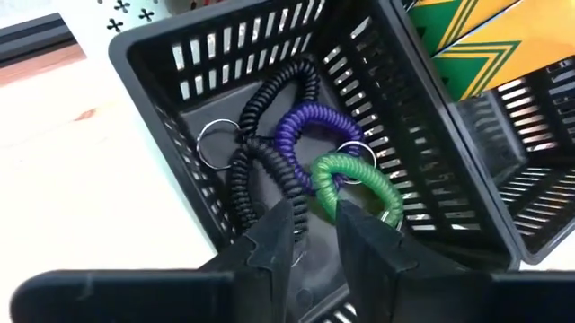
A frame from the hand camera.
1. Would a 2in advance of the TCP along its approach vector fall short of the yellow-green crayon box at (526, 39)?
no
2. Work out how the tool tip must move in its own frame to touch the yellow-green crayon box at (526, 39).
right 3.2in, up 2.5in and forward 1.0in
